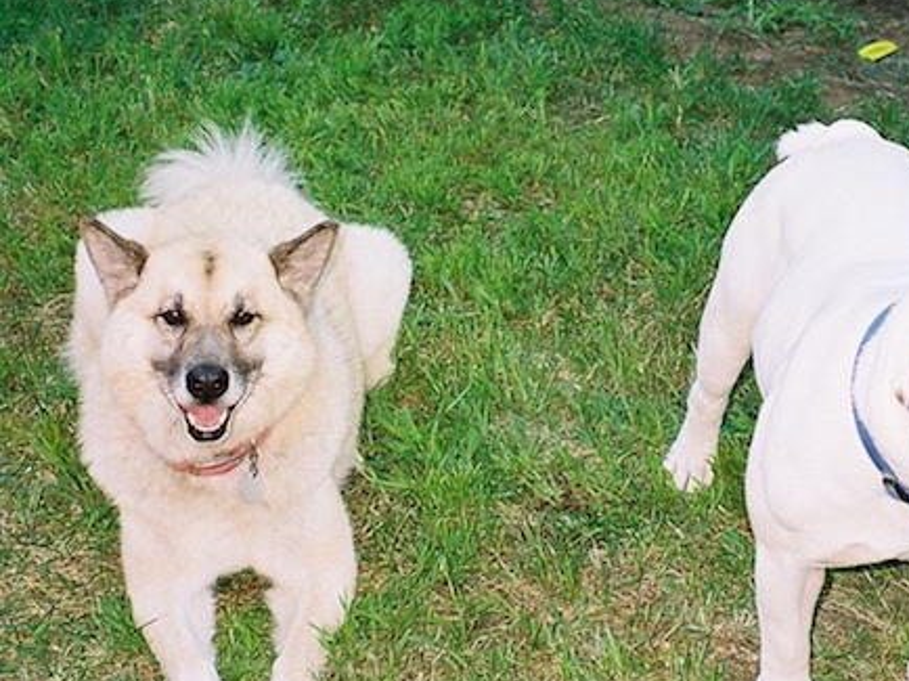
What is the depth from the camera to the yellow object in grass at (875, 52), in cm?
628.5
